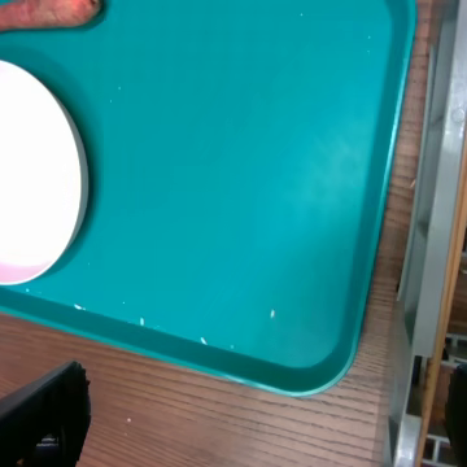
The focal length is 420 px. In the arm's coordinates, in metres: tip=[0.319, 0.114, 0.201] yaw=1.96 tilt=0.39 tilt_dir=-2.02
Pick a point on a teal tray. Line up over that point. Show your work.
Teal tray: at (231, 96)
Where the gripper would land: (347, 243)
Gap right in the image ≈ -0.085 m
Gap up in the image ≈ 0.102 m
Image right, in the arm's axes = (cos(yaw), sin(yaw)) = (cos(1.96), sin(1.96)) = (-0.379, 0.925)
Image up, in the arm's axes = (-sin(yaw), cos(yaw)) = (-0.925, -0.379)
Move = gap right * image right + gap up * image up = -0.085 * (-0.379, 0.925) + 0.102 * (-0.925, -0.379) = (-0.062, -0.117) m
New position = tip + move = (0.319, 0.114) + (-0.062, -0.117) = (0.257, -0.003) m
Length of the move = sqrt((-0.062)^2 + (-0.117)^2) = 0.132 m
Already lined up (within 0.02 m)? 0.132 >= 0.02, so no
